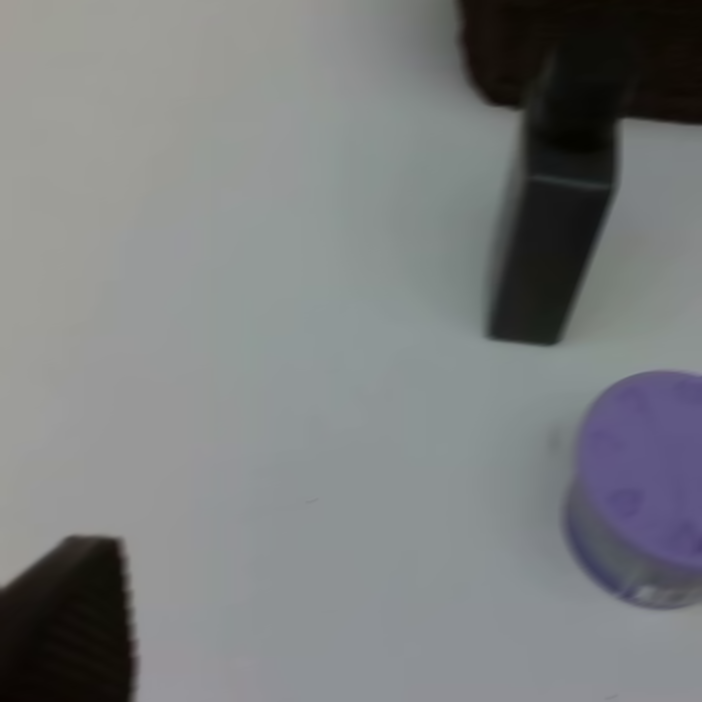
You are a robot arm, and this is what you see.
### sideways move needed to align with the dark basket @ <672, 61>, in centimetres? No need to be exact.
right by 12

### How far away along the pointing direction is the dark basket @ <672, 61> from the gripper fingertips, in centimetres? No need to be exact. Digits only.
39

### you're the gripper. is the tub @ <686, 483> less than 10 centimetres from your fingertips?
no

